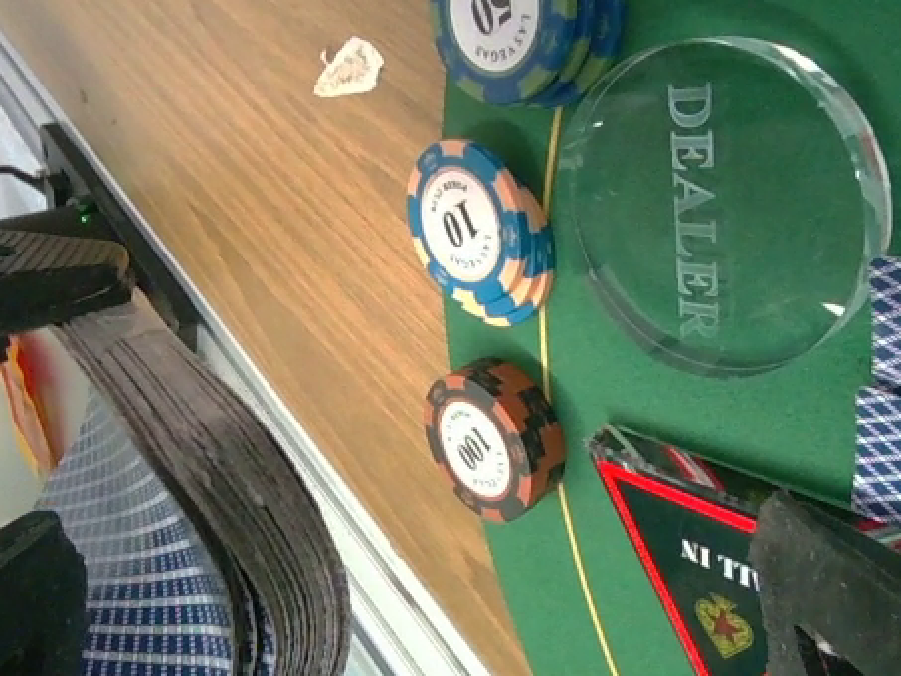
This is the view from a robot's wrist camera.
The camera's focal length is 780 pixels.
> What direction, left or right, puts the gripper in line with the chip near (496, 436)?
a. right
b. left
a
> Is the chip near (496, 436) beyond where the jaws end up after a 0.2m advance along their pointing direction?
a. Yes
b. No
b
